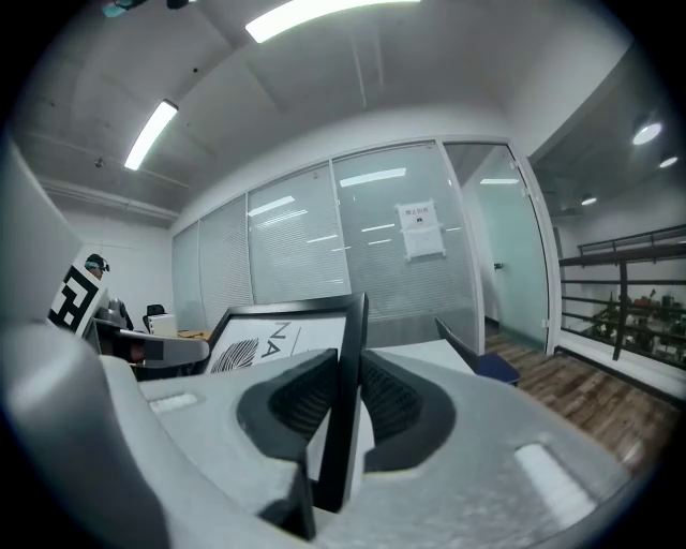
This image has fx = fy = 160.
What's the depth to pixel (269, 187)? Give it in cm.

161.6 cm or so.

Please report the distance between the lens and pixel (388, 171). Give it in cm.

About 133.8 cm from the camera.

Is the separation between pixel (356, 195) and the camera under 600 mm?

no

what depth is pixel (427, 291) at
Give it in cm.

Roughly 126.7 cm from the viewpoint.

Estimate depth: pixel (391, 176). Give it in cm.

It's 133.2 cm away.

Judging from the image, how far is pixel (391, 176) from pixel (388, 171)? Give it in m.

About 0.066 m apart.

